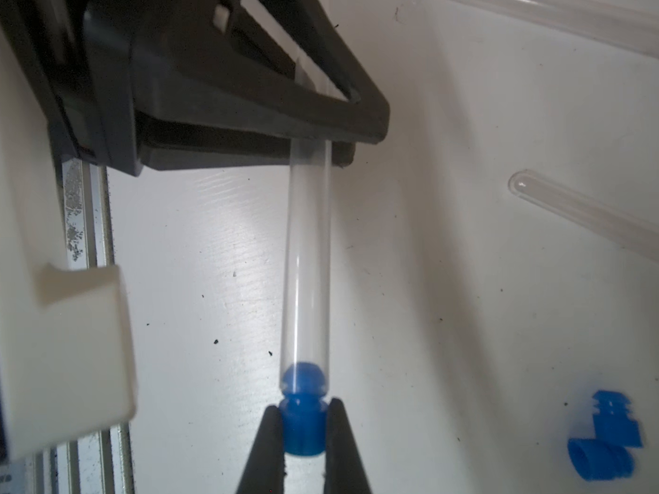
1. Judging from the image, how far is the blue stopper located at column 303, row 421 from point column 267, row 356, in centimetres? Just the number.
12.3
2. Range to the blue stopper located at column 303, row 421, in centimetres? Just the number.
8.7
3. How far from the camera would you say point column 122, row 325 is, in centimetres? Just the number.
6.1
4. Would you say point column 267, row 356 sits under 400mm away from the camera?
Yes
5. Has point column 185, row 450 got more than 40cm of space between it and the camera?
No
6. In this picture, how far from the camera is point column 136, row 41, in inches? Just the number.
2.5
